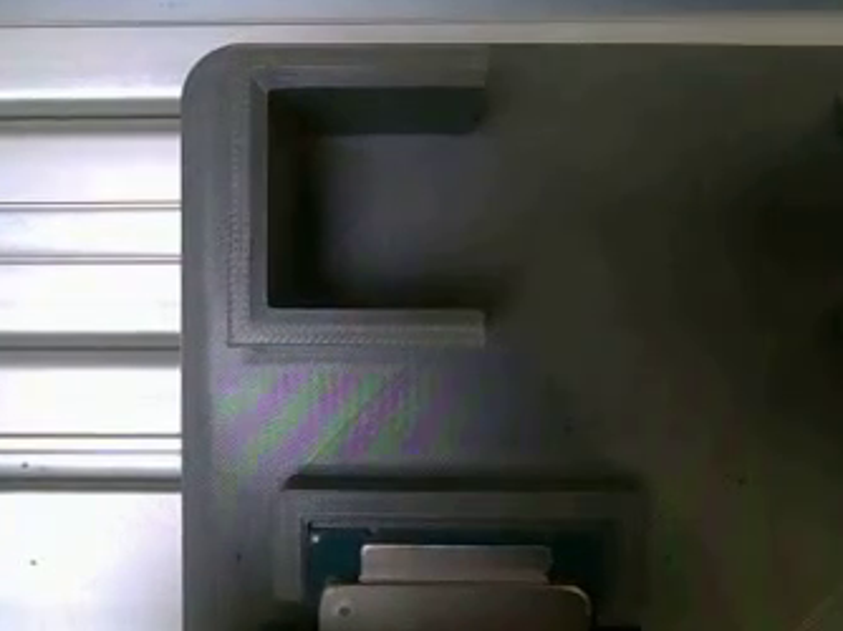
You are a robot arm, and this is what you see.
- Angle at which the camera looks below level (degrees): 88
